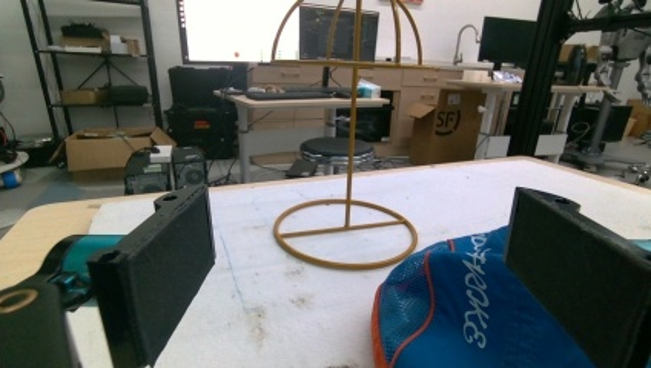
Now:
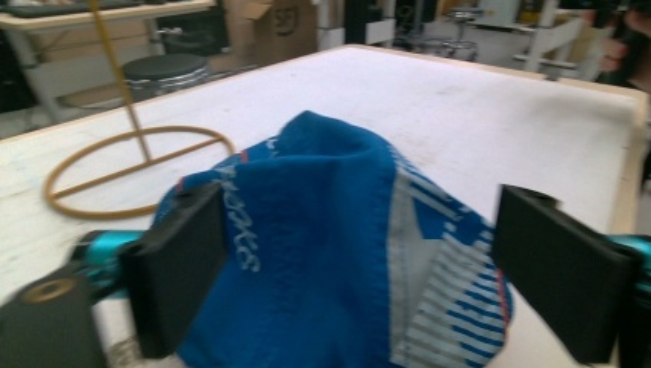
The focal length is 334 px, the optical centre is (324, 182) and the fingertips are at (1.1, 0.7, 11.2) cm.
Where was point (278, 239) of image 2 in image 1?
[516, 326]
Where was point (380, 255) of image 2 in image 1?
out of view
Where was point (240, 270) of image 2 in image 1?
[466, 342]
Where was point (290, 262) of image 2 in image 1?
[526, 350]
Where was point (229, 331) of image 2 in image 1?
out of view
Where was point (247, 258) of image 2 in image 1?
[475, 333]
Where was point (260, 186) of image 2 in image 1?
[511, 276]
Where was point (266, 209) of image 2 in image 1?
[510, 296]
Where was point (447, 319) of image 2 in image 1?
out of view
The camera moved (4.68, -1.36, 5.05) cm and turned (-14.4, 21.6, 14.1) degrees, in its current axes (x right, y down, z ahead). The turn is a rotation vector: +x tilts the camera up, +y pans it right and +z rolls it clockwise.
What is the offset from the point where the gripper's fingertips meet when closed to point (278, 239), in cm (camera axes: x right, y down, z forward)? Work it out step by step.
Same point in image 1: (516, 326)
Lens distortion: small
With the camera's turn undone = (516, 326) rotated by (14.4, -21.6, -14.1) degrees = (381, 195)
Parallax in x = 381 − 278 = 103 px
Pixels from centre = 381 − 324 = 57 px
Depth = (focal length × move right − pixels from centre × move ahead) / parallax = (334 × 4.68 − 57 × 5.05) / 103 = (1563.12 − 287.85) / 103 = 1275.27 / 103 = 12.4 cm
Right of the camera = (x − centre x) × depth / focal length = (278 − 324) × 12.4 / 334 = -1.7 cm
Down from the camera = (y − centre y) × depth / focal length = (239 − 182) × 12.4 / 334 = 2.1 cm
Offset = (right, down, depth) − fingertips = (-1.7, 2.1, 12.4) − (1.1, 0.7, 11.2) = (-2.8, 1.4, 1.2) cm
Between the fingers? maybe
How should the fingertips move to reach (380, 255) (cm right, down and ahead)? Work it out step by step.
Same point in image 1: out of view, so can't triangulate
Depth ≈ 11.6 cm
Right of the camera = (x − centre x) × depth / focal length = (380 − 324) × 11.6 / 334 = 1.9 cm
Down from the camera = (y − centre y) × depth / focal length = (255 − 182) × 11.6 / 334 = 2.5 cm
Offset = (right, down, depth) − fingertips = (1.9, 2.5, 11.6) − (1.1, 0.7, 11.2) = (0.8, 1.8, 0.4) cm
Between the fingers? no
